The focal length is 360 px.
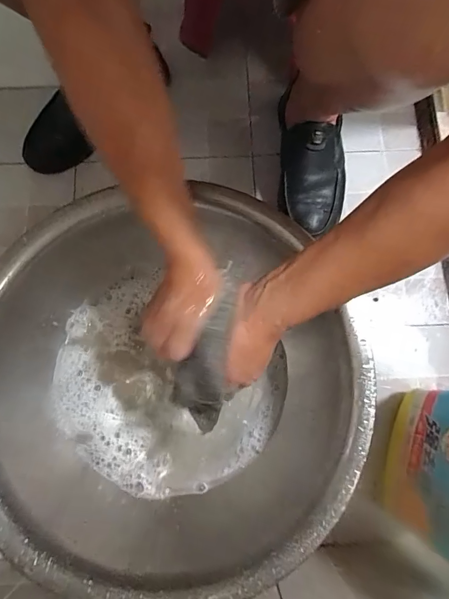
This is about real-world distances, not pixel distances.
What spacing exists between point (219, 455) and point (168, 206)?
35.3 centimetres

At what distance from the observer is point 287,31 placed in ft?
1.96

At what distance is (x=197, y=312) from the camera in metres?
0.35

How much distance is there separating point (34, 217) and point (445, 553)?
2.308ft

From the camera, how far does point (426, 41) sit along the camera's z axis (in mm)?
194

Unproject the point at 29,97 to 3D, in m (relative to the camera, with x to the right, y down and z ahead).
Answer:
(-0.356, -0.366, 0.652)

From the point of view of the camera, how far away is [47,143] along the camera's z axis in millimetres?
584

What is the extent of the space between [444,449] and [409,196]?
11.04 inches

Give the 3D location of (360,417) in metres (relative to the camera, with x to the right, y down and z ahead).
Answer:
(0.147, 0.129, 0.390)

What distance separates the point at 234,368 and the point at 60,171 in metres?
0.47

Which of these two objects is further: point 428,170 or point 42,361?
point 42,361

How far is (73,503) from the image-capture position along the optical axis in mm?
576

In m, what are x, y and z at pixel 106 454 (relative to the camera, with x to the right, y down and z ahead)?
(-0.167, 0.218, 0.497)

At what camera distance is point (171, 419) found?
509 mm

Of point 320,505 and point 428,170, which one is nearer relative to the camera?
point 428,170

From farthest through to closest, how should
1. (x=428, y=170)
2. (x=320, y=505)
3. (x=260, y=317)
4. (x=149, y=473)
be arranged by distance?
(x=149, y=473)
(x=320, y=505)
(x=260, y=317)
(x=428, y=170)

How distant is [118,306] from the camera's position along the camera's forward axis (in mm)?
538

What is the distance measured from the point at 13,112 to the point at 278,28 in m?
0.48

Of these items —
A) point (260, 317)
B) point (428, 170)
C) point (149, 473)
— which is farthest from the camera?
point (149, 473)

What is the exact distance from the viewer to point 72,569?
1.164ft

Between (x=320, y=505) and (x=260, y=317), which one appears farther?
(x=320, y=505)

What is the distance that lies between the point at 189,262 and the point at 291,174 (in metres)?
0.28

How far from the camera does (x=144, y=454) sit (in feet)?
1.64
